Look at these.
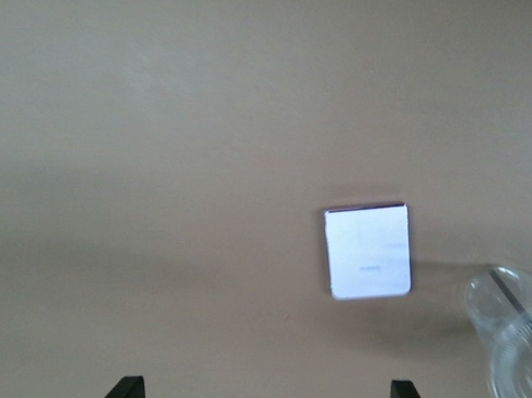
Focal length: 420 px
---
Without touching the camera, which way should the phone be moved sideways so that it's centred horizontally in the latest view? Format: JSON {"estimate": "left"}
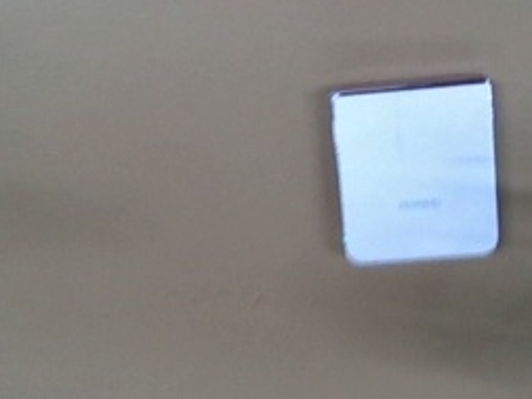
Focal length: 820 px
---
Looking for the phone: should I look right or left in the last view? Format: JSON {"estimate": "right"}
